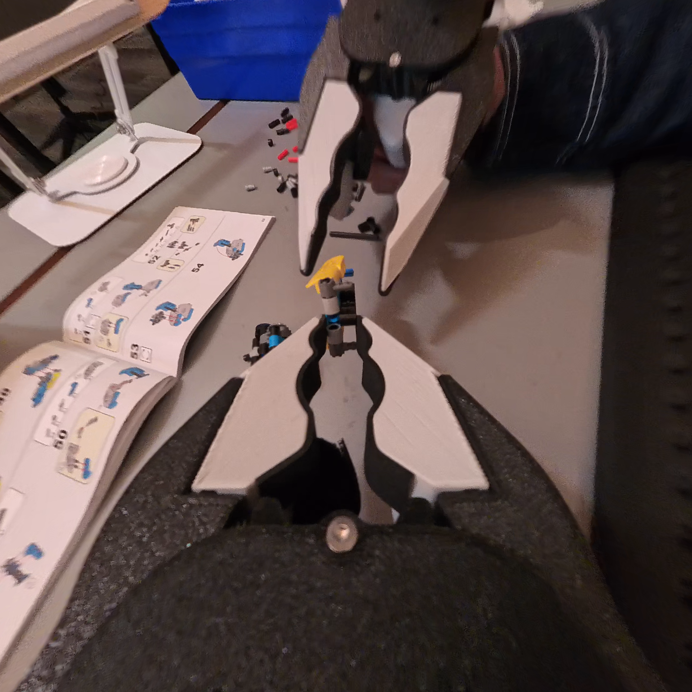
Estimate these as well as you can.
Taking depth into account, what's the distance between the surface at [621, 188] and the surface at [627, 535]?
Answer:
26.3 centimeters
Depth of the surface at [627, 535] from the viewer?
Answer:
13.5 centimeters
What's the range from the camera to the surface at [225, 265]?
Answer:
27.1 centimeters
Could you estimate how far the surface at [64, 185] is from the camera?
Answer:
37.7 centimeters
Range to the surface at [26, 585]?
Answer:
16.7 centimeters
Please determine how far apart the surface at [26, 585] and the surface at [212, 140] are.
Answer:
47.5 centimeters
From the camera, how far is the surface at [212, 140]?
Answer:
39.4 centimeters
